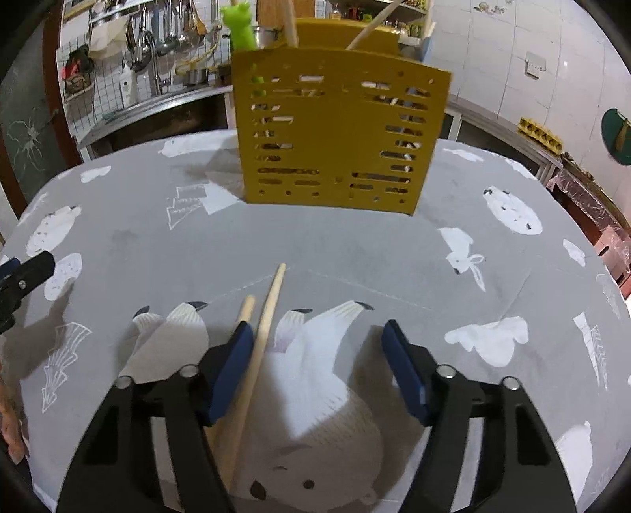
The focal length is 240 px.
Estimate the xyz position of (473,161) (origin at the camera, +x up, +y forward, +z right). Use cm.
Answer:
(15.4, 30.3, 24.8)

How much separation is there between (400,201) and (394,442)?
0.181 metres

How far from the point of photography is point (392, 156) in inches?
6.70

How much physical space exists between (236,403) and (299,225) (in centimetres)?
13.1

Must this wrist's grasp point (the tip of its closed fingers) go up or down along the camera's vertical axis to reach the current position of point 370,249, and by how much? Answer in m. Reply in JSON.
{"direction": "up", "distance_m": 0.043}

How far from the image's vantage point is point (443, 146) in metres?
0.321

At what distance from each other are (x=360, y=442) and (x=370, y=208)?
17.6 cm

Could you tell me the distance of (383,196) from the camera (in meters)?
0.195

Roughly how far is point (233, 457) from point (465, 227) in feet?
0.802

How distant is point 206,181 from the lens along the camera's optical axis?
0.727 ft

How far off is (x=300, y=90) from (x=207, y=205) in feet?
0.409

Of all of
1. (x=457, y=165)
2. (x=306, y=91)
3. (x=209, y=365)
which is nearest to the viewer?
(x=209, y=365)

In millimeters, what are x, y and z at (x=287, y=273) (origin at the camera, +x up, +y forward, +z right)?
(-9, 154, -18)

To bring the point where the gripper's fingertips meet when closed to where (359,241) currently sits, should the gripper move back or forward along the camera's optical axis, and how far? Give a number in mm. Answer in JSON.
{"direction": "forward", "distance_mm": 47}

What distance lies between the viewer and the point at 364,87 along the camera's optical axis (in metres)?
0.129

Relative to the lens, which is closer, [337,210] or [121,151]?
[337,210]

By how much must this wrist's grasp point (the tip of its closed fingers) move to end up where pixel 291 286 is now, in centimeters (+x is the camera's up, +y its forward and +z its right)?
(2.0, 1.9, -1.7)

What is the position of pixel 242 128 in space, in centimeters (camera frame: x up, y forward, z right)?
(9.6, 15.4, -5.5)

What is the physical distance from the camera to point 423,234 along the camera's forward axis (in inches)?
7.34

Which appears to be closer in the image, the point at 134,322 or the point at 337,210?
the point at 134,322

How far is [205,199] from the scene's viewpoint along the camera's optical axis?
20.2 cm

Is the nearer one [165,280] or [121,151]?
[165,280]

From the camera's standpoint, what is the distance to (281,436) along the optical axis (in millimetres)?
90

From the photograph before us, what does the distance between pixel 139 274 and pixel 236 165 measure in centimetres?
15.7

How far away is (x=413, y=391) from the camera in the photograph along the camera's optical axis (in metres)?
0.068

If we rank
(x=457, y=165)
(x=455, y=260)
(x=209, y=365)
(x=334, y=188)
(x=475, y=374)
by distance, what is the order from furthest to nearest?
(x=457, y=165) → (x=334, y=188) → (x=455, y=260) → (x=475, y=374) → (x=209, y=365)

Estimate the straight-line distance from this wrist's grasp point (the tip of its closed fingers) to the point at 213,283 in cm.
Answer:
7.3
